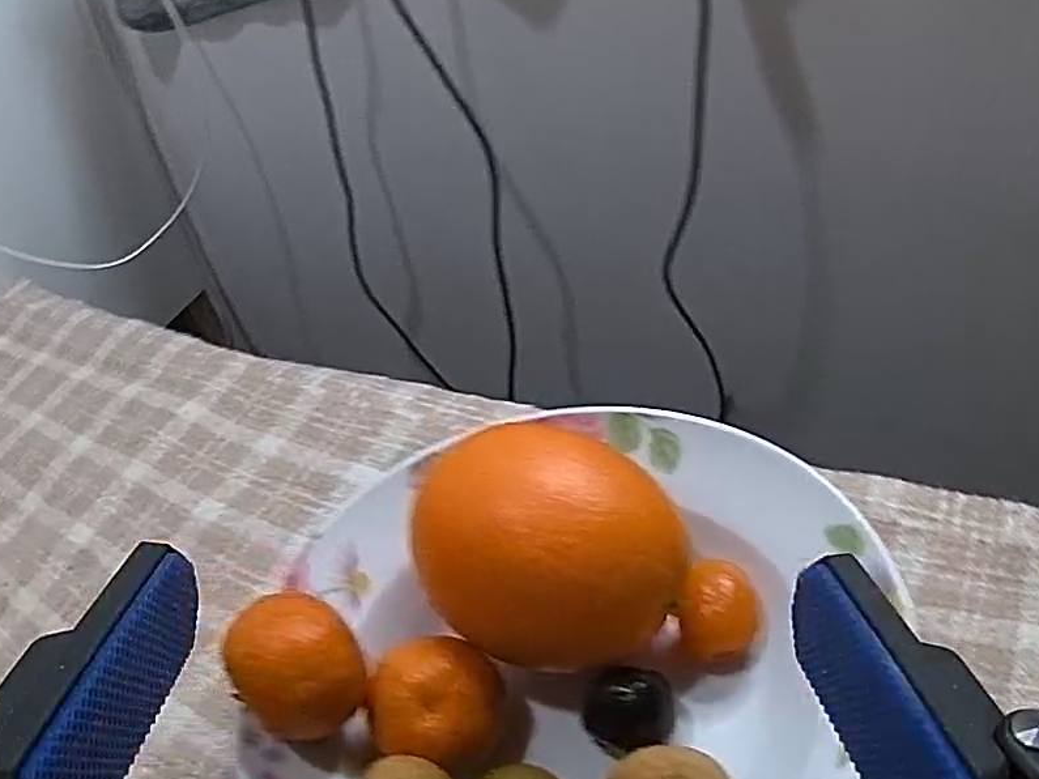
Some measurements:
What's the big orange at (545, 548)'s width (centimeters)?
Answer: 7.1 centimeters
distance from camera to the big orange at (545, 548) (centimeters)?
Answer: 18.3 centimeters
